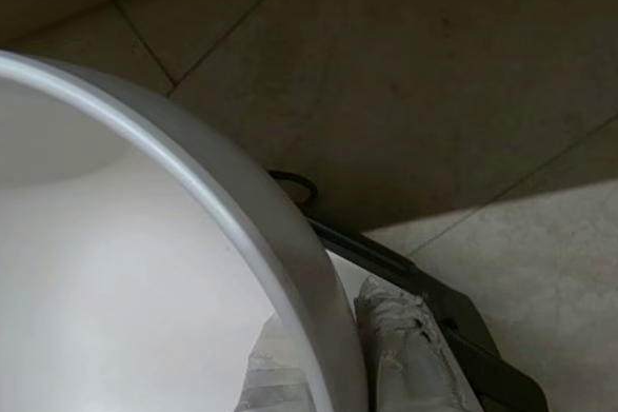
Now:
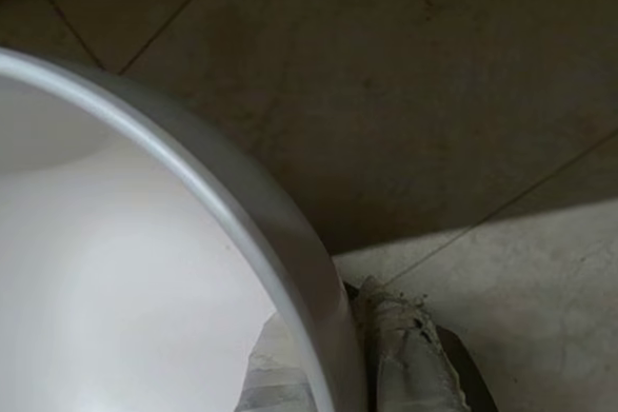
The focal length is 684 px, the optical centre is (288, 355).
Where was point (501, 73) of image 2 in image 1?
[506, 79]
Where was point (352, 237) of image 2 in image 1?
[379, 216]
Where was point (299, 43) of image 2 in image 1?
[338, 53]
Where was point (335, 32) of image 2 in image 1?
[368, 44]
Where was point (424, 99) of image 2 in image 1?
[442, 100]
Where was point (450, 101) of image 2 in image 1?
[463, 102]
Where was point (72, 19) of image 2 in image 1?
[143, 32]
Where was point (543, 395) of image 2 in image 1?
[540, 349]
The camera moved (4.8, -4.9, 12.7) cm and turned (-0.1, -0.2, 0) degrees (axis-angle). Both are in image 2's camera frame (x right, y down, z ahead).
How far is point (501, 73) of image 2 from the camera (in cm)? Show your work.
In image 1: (506, 79)
Lens distortion: small
Corrected for the turn = (506, 79) rotated by (0.1, 0.2, 0) degrees = (509, 77)
Shift in x = 509 − 501 = 8 px, too small to triangulate
Depth ≈ 58.4 cm
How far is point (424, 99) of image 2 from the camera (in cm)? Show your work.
In image 1: (442, 100)
Lens distortion: small
Corrected for the turn = (442, 100) rotated by (0.1, 0.2, 0) degrees = (445, 98)
Shift in x = 445 − 424 = 21 px
Pixels from centre = 445 − 288 = 157 px
Depth = (focal length × move right − pixels from centre × move ahead) / shift = (684 × 4.8 − 157 × 12.7) / 21 = (3283.2 − 1993.9) / 21 = 1289.3 / 21 = 61.4 cm
